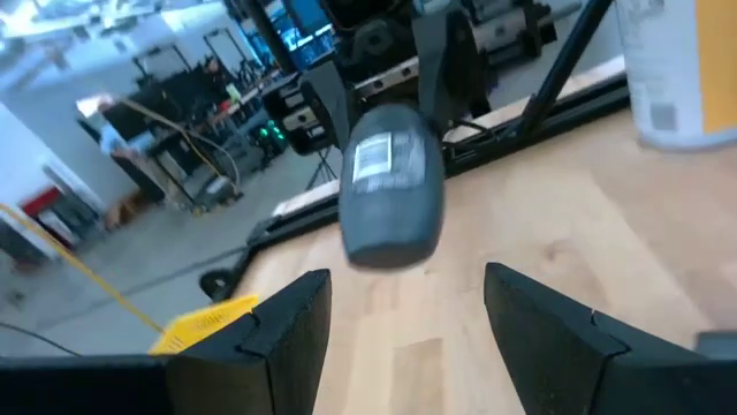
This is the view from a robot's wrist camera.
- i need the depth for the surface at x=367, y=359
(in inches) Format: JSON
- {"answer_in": 14.2}
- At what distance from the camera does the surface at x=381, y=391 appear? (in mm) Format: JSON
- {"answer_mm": 324}
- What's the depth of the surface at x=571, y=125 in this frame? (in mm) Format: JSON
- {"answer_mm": 502}
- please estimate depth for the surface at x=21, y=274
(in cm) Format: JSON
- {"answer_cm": 533.5}
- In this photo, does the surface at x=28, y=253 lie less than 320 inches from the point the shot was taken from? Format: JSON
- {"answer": true}
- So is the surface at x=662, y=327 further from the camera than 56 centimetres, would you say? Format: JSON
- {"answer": false}
